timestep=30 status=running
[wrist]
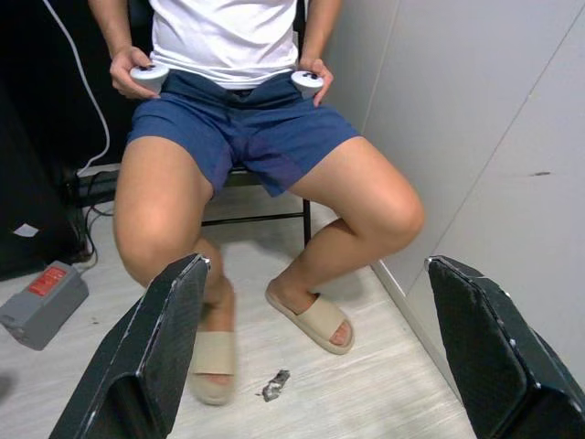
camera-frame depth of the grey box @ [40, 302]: 32 inches
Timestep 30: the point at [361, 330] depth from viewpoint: 39 inches
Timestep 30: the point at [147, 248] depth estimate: 20 inches
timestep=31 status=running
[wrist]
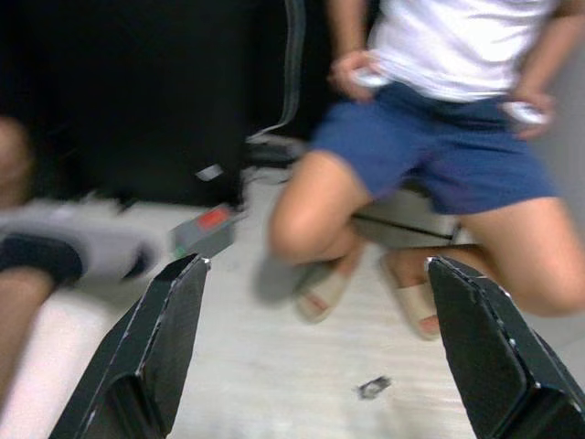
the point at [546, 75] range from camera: 29 inches
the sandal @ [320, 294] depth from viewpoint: 36 inches
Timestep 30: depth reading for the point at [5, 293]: 37 inches
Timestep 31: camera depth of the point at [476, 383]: 3 inches
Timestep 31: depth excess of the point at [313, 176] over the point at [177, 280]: 22 inches
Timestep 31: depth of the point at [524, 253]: 25 inches
